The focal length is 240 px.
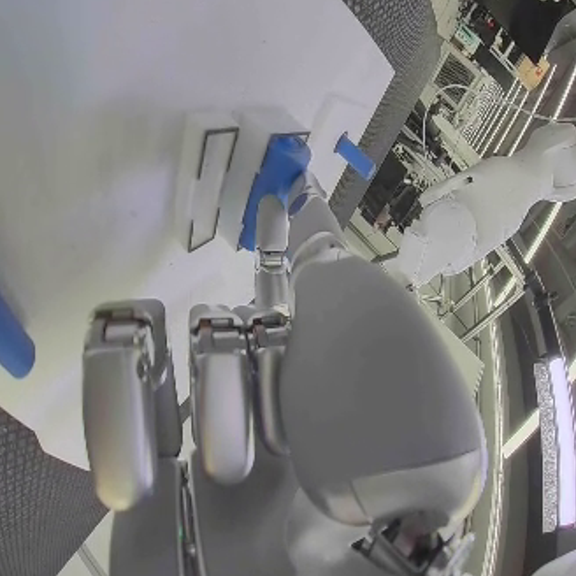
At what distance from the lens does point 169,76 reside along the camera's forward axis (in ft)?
0.215

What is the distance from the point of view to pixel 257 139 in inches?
4.18

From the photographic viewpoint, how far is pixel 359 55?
0.152 m

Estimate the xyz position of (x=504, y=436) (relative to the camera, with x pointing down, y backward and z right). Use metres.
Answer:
(1.055, -1.336, 1.820)

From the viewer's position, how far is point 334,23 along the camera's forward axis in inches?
4.24

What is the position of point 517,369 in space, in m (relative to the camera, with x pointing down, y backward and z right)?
(0.688, -1.606, 2.257)

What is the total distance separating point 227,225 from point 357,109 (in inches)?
7.24

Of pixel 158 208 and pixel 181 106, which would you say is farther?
pixel 158 208

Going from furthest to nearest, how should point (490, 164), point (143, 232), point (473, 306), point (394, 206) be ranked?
point (473, 306) → point (394, 206) → point (490, 164) → point (143, 232)

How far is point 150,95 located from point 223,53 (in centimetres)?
3.3

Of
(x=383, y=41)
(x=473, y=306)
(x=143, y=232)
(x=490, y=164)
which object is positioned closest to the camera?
(x=143, y=232)

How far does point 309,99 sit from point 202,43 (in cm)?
9.6

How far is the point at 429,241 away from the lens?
0.914ft

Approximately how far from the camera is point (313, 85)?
136 millimetres

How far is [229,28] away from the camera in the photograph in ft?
0.227

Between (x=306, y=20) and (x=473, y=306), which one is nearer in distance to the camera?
(x=306, y=20)

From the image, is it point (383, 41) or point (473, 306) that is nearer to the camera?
point (383, 41)

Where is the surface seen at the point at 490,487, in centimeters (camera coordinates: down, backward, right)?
(141.3, -128.3, 169.3)

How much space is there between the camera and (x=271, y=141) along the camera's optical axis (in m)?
0.112

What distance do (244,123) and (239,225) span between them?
0.054 metres

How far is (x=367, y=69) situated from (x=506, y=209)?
28.1 cm

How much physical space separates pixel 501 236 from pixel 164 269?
1.386ft

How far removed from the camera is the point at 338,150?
0.723 feet
